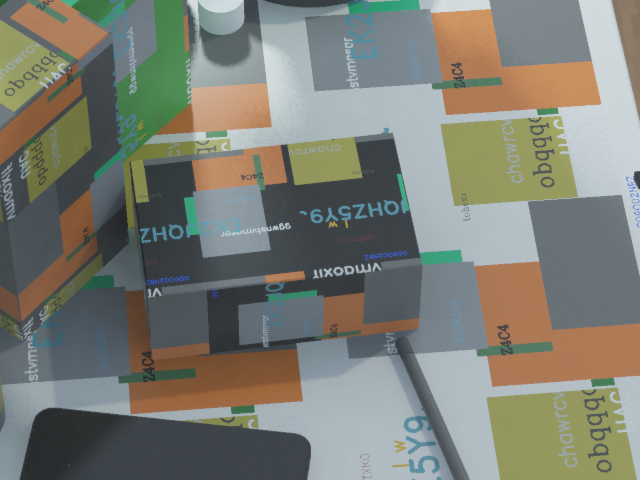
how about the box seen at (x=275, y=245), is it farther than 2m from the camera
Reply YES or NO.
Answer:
NO
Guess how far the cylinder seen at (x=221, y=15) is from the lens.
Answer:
Around 1.63m
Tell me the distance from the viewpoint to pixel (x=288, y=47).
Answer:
Around 1.64m
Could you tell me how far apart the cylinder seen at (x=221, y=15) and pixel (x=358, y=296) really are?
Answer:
Around 0.26m
